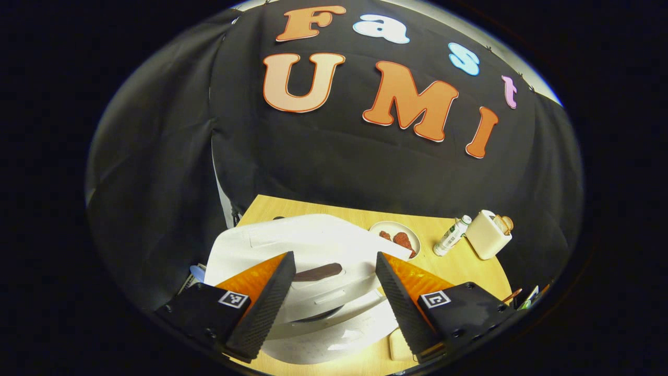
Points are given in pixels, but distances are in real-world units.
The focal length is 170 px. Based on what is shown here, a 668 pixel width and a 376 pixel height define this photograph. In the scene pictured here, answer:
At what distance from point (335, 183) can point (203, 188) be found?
0.627m

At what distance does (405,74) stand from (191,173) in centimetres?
92.2

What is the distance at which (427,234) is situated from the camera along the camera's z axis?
59.7cm

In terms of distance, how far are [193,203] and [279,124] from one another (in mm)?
549

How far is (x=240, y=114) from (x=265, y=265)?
0.639m

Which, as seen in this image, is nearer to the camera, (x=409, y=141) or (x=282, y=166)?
(x=409, y=141)

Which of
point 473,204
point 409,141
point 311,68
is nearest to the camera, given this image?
point 311,68

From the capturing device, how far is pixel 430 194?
0.694 metres

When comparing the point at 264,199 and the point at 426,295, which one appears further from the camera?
the point at 264,199

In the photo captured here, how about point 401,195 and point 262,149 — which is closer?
point 262,149

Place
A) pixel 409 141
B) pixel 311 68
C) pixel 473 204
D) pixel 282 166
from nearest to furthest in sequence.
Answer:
pixel 311 68, pixel 409 141, pixel 282 166, pixel 473 204

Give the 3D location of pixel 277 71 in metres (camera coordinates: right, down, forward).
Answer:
(-0.194, -0.453, 0.413)

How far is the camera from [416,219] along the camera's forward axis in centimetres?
68.7

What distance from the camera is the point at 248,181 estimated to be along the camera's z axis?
700 millimetres

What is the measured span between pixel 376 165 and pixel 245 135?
0.536m

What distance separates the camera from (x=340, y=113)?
512mm

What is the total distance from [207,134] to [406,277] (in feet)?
2.660

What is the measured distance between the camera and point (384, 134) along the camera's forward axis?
1.806 ft

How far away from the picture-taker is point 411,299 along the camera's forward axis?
7.0cm

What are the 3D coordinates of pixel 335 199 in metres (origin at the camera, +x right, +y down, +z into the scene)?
(0.006, 0.054, 0.727)

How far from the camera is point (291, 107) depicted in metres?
0.499

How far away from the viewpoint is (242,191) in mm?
738

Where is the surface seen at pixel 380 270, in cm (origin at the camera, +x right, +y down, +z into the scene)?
(4.2, 8.5, 13.2)
